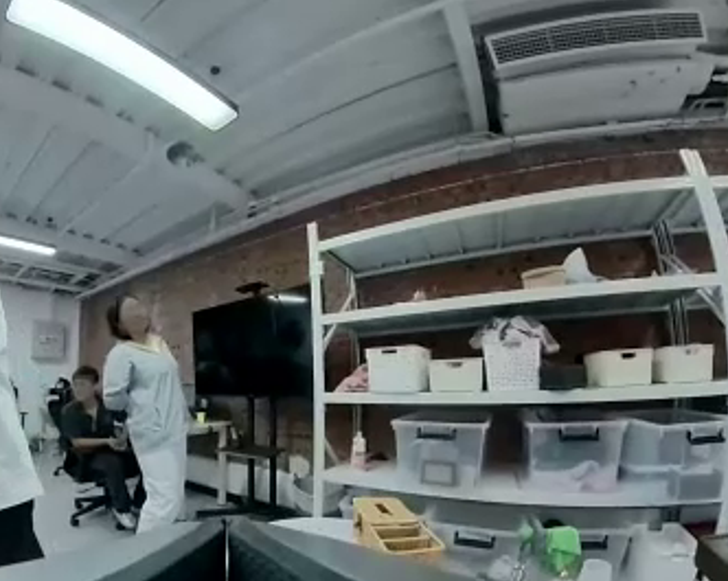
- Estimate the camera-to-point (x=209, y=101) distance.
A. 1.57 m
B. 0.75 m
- A. 1.57 m
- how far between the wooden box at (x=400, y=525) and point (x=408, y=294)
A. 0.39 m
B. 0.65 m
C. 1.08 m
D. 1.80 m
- D. 1.80 m
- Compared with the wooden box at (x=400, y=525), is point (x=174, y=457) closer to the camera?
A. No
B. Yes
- A. No
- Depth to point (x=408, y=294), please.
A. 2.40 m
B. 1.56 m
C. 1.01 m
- A. 2.40 m
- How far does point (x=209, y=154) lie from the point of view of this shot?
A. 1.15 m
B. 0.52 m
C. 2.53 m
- C. 2.53 m
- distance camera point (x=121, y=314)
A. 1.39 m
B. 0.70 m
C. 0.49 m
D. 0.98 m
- A. 1.39 m
